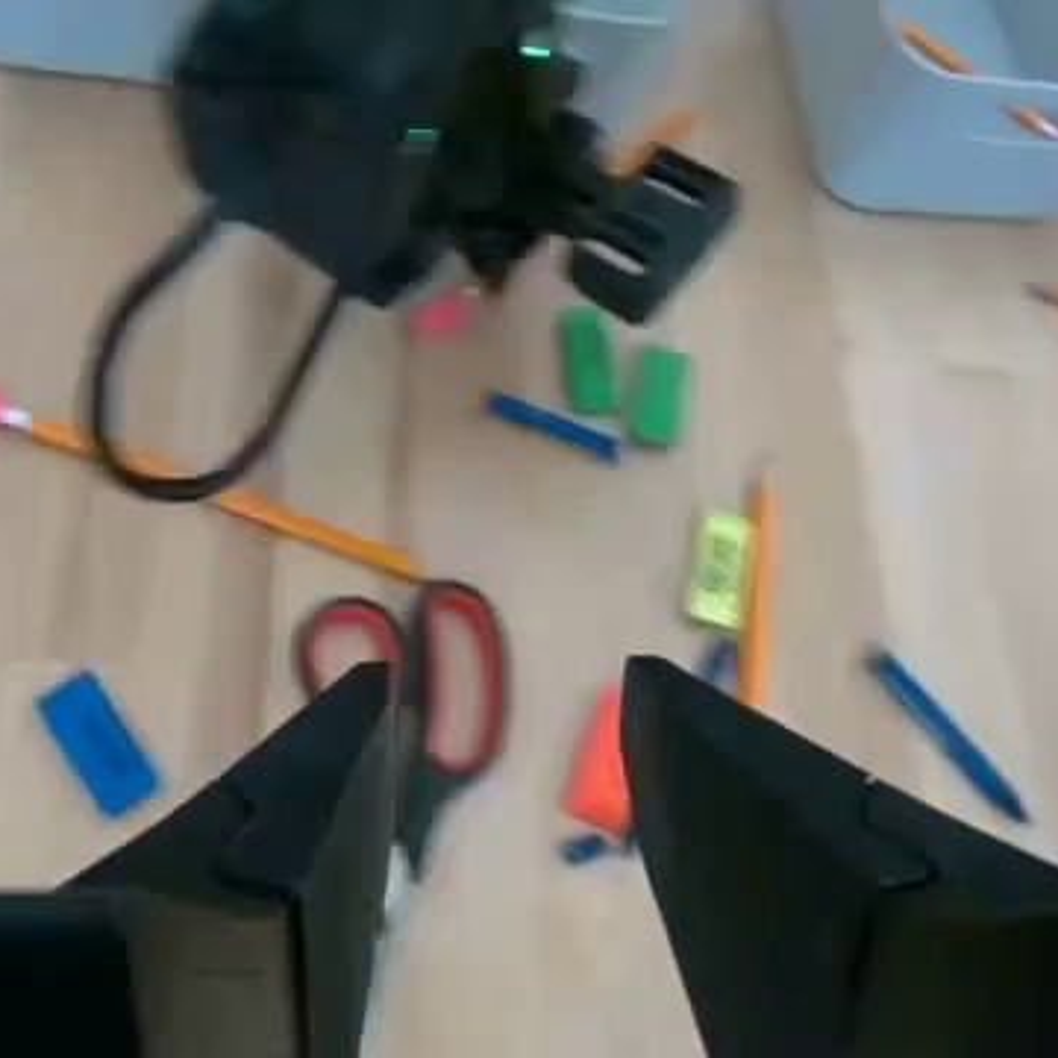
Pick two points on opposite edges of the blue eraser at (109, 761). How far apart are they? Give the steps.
Physical size ≈ 4.7 cm
Endpoints: (61, 686), (136, 803)
Size in the image = √((136 − 61)² + (803 − 686)²) = 139 px
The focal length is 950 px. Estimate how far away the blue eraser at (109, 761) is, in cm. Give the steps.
Depth = focal length × physical size ÷ size in the image = 950 × 4.7 ÷ 139 = 32.1 cm
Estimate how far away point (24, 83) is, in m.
0.429
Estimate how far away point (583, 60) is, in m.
0.380
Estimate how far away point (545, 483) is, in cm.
37.4
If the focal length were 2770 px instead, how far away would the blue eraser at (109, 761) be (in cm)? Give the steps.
Depth = focal length × physical size ÷ size in the image = 2770 × 4.7 ÷ 139 = 93.7 cm
